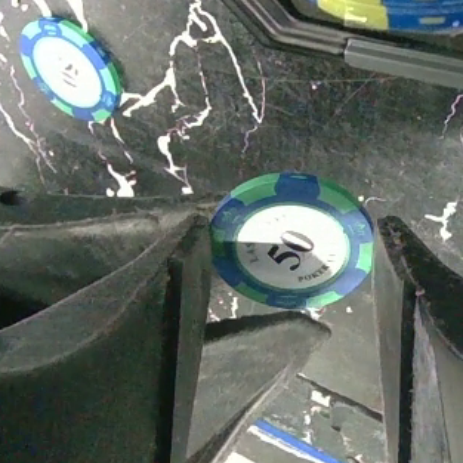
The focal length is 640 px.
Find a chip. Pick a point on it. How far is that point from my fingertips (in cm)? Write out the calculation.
Where the fingertips would meet: pixel (291, 230), depth ≈ 14.9 cm
Chip: pixel (68, 62), depth ≈ 21.6 cm
Ahead = object depth − fingertip depth = 21.6 − 14.9 = 6.7 cm
Right of the fingertips ≈ -7.9 cm
Down from the fingertips ≈ -4.9 cm
Total distance = √(ahead² + right² + down²) = √(6.7² + (-7.9)² + (-4.9)²) = 11.5 cm
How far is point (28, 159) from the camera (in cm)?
27.8
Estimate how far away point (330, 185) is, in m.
0.144
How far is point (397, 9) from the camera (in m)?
0.073
